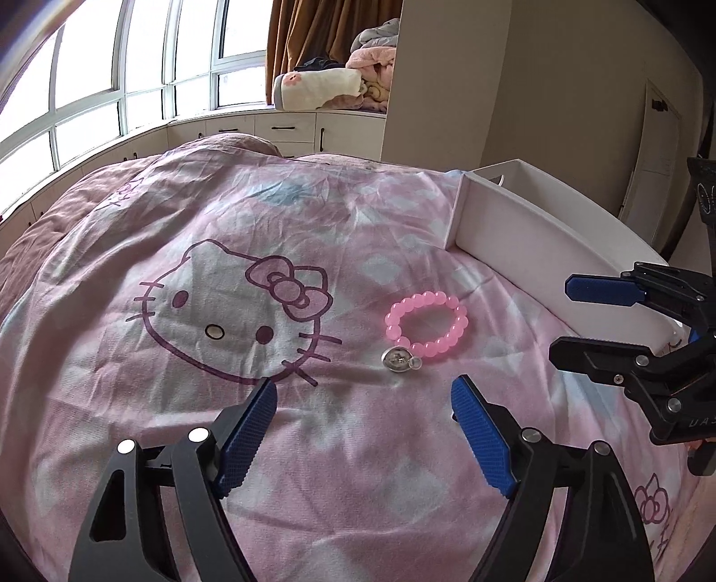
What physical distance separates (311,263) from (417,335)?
0.374 ft

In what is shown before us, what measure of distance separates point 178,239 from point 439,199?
0.360 m

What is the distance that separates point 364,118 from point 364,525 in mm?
1404

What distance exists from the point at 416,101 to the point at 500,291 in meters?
0.875

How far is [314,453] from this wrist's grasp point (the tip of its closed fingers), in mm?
52

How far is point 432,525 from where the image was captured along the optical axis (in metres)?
0.112

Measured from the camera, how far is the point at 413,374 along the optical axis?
18.9 cm

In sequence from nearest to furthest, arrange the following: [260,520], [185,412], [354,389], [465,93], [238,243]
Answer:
[260,520] → [185,412] → [354,389] → [238,243] → [465,93]

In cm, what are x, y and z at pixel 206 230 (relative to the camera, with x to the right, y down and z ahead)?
(-16.0, -8.2, 24.5)

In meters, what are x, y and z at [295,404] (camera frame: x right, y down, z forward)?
(-0.040, 0.058, 0.157)

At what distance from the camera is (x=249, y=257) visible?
0.758 feet

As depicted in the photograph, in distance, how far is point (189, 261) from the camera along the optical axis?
0.205 m

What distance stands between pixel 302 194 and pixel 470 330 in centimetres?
26.2

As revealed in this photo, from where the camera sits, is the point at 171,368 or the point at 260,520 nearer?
the point at 260,520

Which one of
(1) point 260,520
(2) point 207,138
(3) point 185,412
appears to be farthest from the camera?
(2) point 207,138

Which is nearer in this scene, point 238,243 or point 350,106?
point 238,243

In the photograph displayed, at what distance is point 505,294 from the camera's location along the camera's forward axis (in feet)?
0.840

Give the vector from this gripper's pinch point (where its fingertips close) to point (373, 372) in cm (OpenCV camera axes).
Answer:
(0.9, 0.8, 5.4)

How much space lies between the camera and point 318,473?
0.128 meters

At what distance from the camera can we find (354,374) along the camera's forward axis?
0.180 metres

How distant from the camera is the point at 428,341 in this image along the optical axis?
21.0cm

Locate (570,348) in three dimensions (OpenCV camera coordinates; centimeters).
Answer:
(10.0, 1.9, 10.2)

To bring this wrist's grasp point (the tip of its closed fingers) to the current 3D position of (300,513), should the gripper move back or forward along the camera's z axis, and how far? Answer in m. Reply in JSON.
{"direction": "back", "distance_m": 0.021}

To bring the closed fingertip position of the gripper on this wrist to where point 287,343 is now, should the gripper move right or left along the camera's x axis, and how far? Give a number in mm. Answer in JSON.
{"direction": "left", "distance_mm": 51}

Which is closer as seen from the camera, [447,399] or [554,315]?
[447,399]

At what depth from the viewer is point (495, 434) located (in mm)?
72

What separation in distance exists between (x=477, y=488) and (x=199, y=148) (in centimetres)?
58.0
